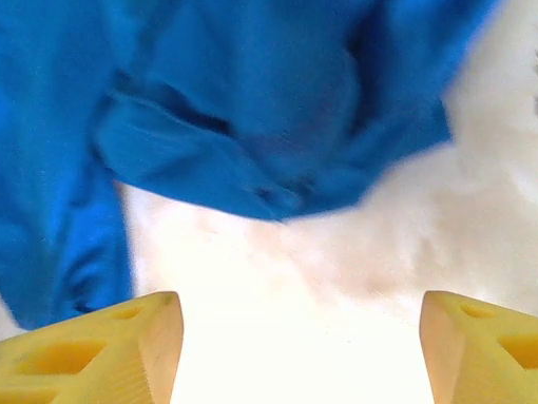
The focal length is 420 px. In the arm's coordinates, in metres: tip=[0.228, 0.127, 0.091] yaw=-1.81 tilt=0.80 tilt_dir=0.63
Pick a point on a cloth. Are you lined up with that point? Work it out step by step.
Cloth: at (98, 56)
Where the gripper would land if it went straight down: (429, 253)
Offset right in the picture ≈ -0.163 m
Offset up in the picture ≈ 0.093 m
Picture right, in the arm's axes = (cos(yaw), sin(yaw)) = (cos(-1.81), sin(-1.81)) = (-0.237, -0.972)
Picture up, in the arm's axes = (-sin(yaw), cos(yaw)) = (0.972, -0.237)
Move = offset right * picture right + offset up * picture up = -0.163 * (-0.237, -0.972) + 0.093 * (0.972, -0.237) = (0.129, 0.136) m
Target = tip + move = (0.228, 0.127) + (0.129, 0.136) = (0.357, 0.263) m
Length of the move = sqrt(0.129^2 + 0.136^2) = 0.187 m
Lined up (within 0.02 m)? 0.187 >= 0.02, so no
